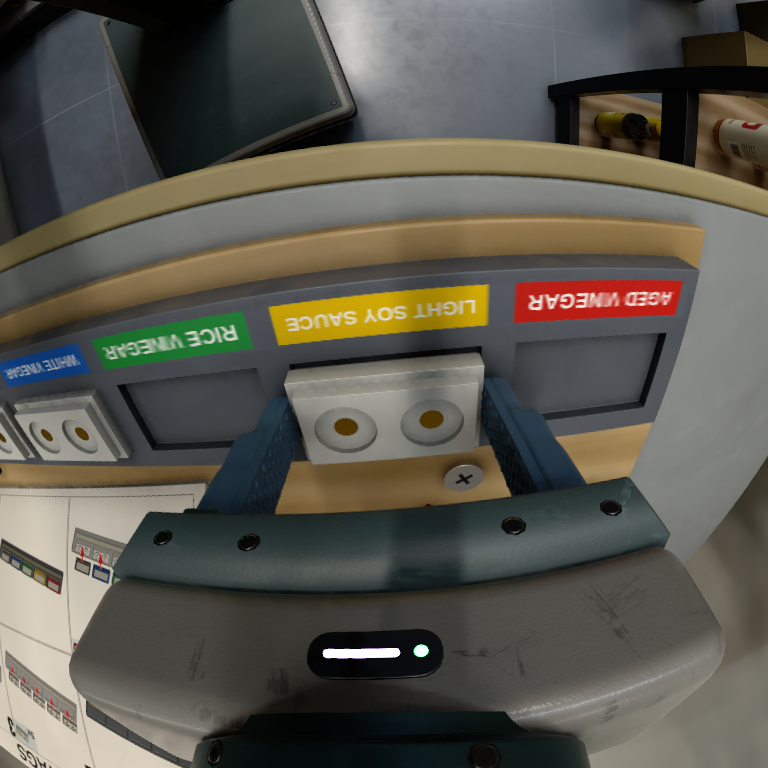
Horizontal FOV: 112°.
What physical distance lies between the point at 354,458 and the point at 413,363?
1.93 inches

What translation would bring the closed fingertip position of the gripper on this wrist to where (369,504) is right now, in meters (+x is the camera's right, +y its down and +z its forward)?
(-0.011, 0.068, 0.083)

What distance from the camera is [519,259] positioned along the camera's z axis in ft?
0.48

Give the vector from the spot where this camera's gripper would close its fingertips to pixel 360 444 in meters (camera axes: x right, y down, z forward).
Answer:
(-0.012, 0.016, 0.003)

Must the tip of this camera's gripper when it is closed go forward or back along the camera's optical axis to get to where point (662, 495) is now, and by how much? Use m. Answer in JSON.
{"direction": "forward", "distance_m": 0.118}

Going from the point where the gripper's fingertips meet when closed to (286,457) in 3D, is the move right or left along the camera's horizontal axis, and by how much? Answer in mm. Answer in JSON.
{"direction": "left", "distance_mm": 38}

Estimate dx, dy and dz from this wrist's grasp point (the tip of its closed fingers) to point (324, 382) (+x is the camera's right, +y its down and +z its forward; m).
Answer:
(-0.024, -0.011, -0.013)

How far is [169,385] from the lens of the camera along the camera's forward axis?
0.17 meters

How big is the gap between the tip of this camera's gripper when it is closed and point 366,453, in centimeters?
2.1

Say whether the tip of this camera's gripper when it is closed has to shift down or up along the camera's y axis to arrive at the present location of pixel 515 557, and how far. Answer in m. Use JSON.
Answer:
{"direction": "down", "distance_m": 0.019}

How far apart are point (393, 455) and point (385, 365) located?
40 millimetres

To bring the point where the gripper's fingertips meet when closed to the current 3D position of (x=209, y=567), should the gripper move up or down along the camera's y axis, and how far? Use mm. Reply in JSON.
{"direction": "down", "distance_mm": 24}

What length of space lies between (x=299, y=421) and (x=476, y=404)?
70 mm

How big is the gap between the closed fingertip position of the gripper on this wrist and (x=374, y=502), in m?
0.10

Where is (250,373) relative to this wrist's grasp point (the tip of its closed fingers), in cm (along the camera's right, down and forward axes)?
(-6.1, -1.5, 0.6)

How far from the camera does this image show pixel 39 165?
0.77 metres

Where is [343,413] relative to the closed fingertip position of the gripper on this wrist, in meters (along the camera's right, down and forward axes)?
(-0.018, 0.002, -0.008)

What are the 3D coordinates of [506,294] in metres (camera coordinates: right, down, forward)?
(0.046, -0.034, 0.142)

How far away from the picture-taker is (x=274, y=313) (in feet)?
0.48

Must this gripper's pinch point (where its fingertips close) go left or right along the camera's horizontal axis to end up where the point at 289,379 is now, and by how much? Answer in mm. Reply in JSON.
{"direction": "left", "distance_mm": 39}
